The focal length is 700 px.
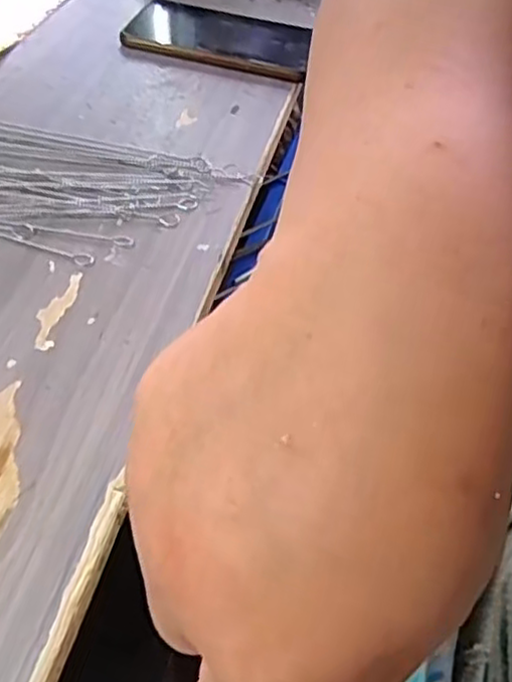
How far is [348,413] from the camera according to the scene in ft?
0.449

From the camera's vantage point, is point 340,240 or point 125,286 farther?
point 125,286

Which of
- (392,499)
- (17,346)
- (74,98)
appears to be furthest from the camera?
(74,98)

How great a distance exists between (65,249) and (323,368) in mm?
293

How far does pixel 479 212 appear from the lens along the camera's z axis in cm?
15.0

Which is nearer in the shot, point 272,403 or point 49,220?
point 272,403

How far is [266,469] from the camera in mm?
140

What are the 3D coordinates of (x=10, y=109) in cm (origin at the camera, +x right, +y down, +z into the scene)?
(-17.3, -16.3, 48.0)

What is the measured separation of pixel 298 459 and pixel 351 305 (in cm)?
3.2

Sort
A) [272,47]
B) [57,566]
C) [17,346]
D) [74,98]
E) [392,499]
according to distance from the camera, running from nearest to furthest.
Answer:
[392,499] → [57,566] → [17,346] → [74,98] → [272,47]

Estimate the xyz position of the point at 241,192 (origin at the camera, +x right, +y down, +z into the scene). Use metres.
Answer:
(-0.009, -0.095, 0.439)

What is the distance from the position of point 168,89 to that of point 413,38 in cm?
36.3

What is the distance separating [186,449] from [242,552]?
2.4cm

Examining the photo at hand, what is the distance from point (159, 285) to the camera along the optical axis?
388mm

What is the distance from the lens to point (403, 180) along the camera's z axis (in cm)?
15.0

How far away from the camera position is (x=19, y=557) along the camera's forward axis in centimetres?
29.2

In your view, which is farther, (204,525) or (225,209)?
(225,209)

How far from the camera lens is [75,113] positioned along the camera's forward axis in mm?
483

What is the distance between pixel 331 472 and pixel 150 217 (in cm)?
31.0

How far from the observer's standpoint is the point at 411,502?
0.442 ft

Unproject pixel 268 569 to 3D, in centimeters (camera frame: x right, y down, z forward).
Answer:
(0.2, 4.2, 13.5)

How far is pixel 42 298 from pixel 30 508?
4.72 inches

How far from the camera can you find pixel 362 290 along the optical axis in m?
0.141
